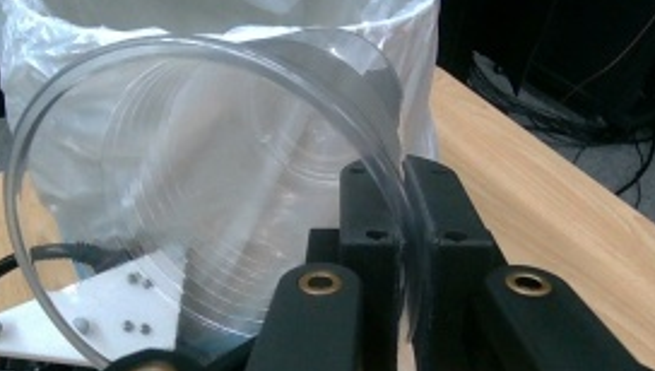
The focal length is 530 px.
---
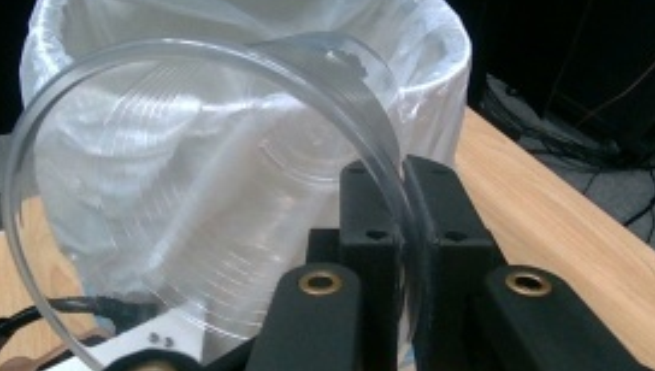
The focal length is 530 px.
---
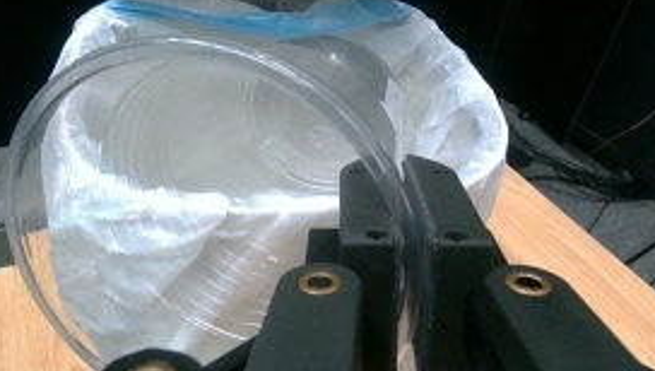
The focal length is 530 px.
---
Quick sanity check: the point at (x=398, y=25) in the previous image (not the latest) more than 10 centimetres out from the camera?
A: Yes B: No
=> A
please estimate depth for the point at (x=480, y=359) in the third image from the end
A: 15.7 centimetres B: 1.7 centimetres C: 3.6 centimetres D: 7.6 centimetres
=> D
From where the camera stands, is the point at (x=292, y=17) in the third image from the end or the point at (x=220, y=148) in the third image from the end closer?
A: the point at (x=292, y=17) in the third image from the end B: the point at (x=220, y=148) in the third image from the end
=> B
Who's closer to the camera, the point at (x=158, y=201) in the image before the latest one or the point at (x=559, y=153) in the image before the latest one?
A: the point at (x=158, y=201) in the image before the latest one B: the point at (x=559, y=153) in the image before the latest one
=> A
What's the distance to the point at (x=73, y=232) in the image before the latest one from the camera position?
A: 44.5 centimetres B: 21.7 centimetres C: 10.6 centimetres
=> B
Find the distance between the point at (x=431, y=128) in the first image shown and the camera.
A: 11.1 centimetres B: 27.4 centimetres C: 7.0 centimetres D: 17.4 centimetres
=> B
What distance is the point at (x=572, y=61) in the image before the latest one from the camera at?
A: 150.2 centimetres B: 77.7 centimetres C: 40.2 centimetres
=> A
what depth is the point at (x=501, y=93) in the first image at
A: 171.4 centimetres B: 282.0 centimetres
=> A
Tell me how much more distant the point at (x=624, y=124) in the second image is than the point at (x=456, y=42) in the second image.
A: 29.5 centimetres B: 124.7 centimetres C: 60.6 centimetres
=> B
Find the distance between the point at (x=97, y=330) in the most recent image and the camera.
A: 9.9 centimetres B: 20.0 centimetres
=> B
